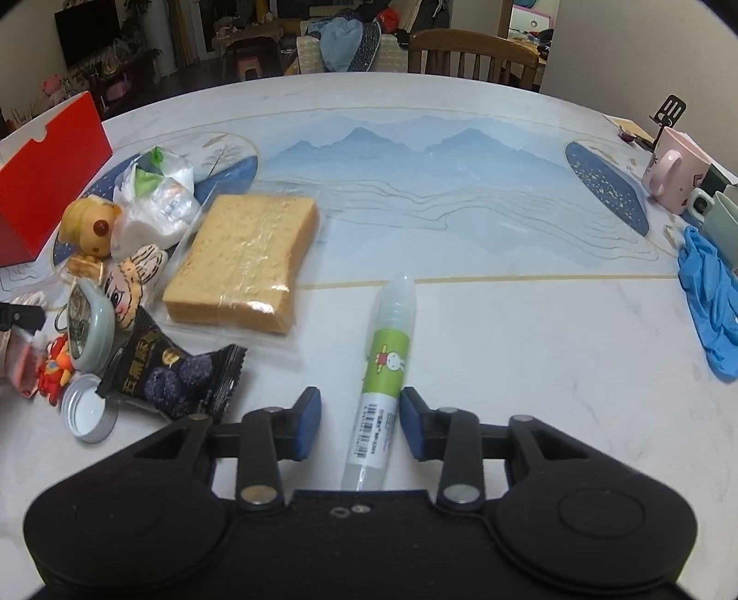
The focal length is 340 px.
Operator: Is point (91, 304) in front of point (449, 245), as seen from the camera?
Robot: Yes.
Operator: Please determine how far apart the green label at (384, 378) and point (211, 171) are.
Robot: 26.7 centimeters.
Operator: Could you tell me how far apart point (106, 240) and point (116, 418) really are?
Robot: 14.5 centimeters.
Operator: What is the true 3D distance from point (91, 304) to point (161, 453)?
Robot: 15.6 centimeters.
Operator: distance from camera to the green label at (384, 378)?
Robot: 16.1 centimeters.
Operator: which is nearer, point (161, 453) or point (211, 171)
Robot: Point (161, 453).
